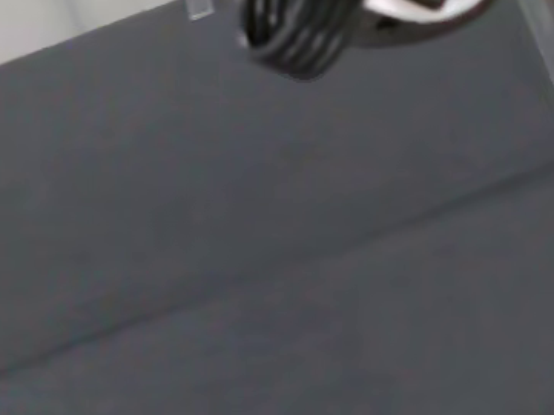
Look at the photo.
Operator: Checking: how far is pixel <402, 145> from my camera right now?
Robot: Relative to the camera, pixel <402, 145> sits at a depth of 55.4 centimeters.
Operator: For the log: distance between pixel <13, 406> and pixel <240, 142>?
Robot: The distance separating pixel <13, 406> and pixel <240, 142> is roughly 21.3 centimeters.
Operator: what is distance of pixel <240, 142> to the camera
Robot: Pixel <240, 142> has a depth from the camera of 60.7 centimeters.
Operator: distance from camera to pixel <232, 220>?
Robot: From the lens, pixel <232, 220> is about 55.5 centimeters away.
